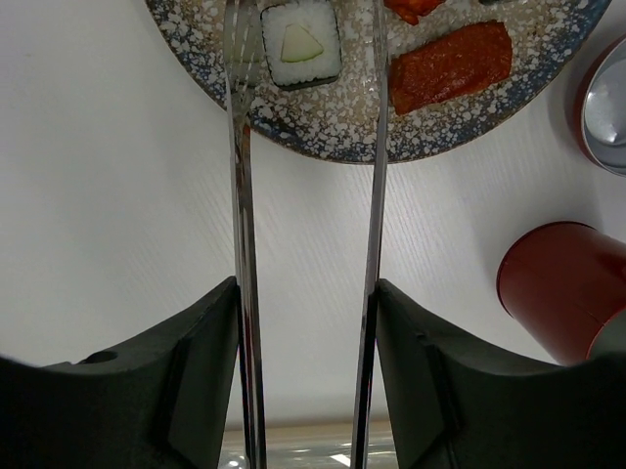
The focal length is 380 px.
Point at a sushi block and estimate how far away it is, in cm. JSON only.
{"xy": [300, 31], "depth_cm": 20.2}
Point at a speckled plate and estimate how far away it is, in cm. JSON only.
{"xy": [327, 122], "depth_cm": 23.7}
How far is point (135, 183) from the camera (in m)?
0.259
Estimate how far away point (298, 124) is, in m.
0.234
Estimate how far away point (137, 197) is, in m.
0.262
